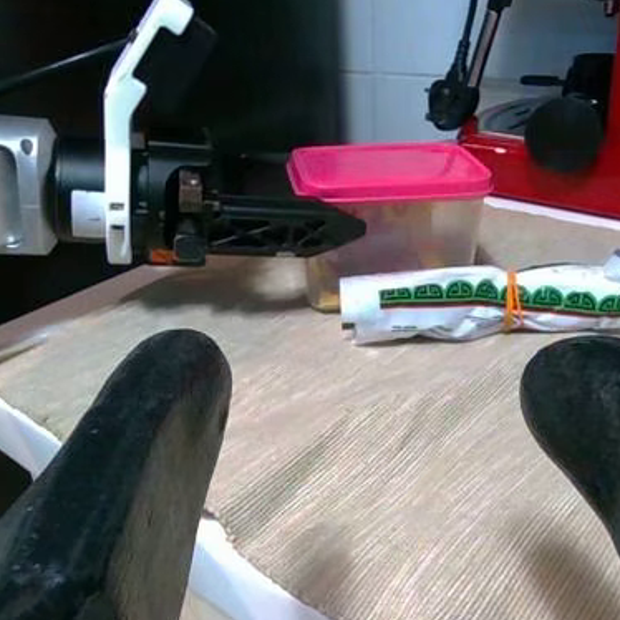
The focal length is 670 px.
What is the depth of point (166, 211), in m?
0.29
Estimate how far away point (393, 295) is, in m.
0.28
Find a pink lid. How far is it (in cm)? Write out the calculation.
Position in the image: (398, 171)
Endpoints: (289, 176), (488, 169)
Size in pixels = √((488 − 289)² + (176 − 169)²) = 199 px
True size ≈ 9.3 cm
Distance = focal length × true size / size in pixels = 670 × 9.3 / 199 = 31.3 cm
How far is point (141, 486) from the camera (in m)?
0.07
